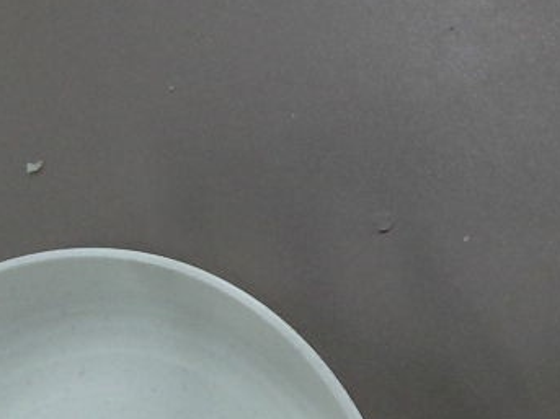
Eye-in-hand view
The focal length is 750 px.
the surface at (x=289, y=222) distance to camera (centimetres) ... 24.0
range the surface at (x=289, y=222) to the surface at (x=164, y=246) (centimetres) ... 4.3
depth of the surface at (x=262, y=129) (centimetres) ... 25.3
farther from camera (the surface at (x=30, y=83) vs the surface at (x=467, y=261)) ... surface at (x=30, y=83)
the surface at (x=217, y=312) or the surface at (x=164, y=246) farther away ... surface at (x=164, y=246)
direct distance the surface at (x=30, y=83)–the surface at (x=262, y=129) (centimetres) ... 9.3
